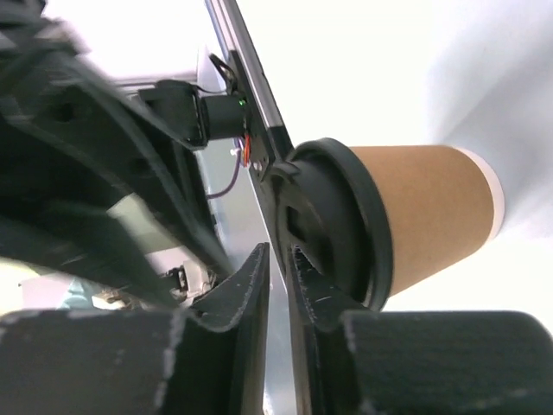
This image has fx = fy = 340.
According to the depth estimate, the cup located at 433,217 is 14.2 centimeters from the camera.
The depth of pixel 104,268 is 14.5 centimeters.
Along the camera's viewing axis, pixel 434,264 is 15.0 centimeters out.
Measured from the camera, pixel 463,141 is 18.4 centimeters away.
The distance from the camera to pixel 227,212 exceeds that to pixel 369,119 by 50.0 centimeters.
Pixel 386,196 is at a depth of 13.0 centimeters.
